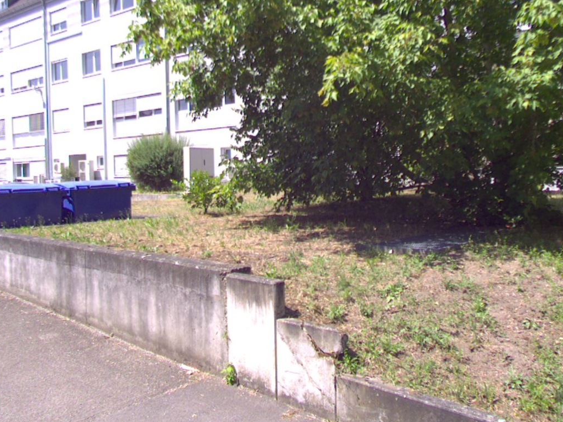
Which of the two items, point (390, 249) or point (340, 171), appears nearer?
point (390, 249)

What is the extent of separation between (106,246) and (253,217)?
137 inches

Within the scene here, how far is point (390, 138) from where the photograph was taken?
6.49 metres

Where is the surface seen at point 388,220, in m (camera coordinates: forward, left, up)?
(7.54, -1.46, -0.12)

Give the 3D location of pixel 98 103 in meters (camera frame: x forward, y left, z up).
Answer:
(31.89, 10.73, 6.14)

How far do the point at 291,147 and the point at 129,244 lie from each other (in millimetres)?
3213

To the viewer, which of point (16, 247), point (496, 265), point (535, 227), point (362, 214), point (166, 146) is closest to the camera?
point (496, 265)

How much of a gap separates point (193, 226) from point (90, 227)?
138cm

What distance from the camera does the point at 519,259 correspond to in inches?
185

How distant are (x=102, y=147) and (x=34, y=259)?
2704cm

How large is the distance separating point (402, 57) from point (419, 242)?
1.79 meters

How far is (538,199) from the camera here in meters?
6.45

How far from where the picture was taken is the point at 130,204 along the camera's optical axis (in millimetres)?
9584

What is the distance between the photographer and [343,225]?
683 cm

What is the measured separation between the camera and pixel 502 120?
522 centimetres

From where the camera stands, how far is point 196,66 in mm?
6395

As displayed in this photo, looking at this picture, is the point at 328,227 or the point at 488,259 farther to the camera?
the point at 328,227

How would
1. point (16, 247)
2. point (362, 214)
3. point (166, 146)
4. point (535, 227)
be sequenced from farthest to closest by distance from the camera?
point (166, 146) → point (362, 214) → point (16, 247) → point (535, 227)

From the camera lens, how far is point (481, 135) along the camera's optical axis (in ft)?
17.9

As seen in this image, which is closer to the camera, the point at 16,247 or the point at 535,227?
the point at 535,227

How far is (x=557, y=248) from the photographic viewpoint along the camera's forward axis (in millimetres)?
4882

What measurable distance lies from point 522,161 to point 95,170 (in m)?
29.6

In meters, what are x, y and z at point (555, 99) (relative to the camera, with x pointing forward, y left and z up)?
(4.98, -2.46, 0.98)
